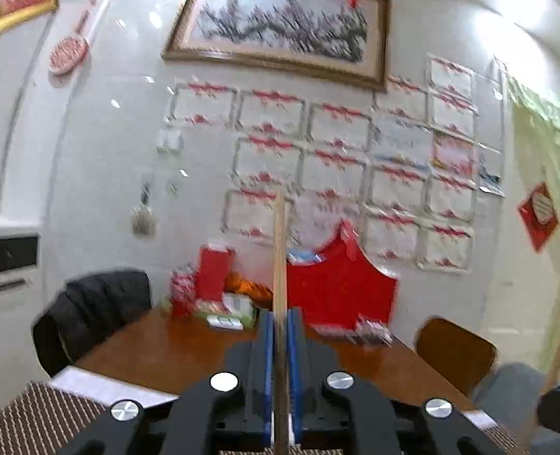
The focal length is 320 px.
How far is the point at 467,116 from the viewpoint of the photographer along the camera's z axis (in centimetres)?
114.9

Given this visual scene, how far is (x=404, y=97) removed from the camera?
1.129m

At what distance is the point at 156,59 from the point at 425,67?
110.9 centimetres

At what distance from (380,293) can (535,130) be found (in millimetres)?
1254

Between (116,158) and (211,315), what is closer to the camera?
(211,315)

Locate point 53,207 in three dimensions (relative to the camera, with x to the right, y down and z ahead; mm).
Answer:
(-906, -90, 1041)

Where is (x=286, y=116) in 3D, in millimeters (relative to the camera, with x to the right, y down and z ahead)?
(24, -401, 1101)

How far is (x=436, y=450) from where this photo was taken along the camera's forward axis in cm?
4.9

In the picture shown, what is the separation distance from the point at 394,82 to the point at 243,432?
4.346ft

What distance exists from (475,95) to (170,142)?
4.310ft

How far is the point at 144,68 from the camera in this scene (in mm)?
1059

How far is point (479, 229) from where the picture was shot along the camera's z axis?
1146mm

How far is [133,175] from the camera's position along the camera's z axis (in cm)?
106.4

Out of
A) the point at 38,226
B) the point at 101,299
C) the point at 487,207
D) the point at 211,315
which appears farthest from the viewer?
the point at 487,207

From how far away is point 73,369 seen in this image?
1.327ft

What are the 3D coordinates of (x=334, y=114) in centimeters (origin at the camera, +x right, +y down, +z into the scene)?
(20.0, -41.8, 111.2)

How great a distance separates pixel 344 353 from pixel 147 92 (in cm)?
111.1

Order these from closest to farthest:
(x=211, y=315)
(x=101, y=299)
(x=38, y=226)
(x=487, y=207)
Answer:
(x=101, y=299) < (x=211, y=315) < (x=38, y=226) < (x=487, y=207)

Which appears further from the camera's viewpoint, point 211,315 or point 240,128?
point 240,128

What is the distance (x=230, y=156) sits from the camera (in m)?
1.087

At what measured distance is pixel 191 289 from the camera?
847 millimetres

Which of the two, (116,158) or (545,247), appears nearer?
(116,158)

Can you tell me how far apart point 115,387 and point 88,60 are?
128.1cm
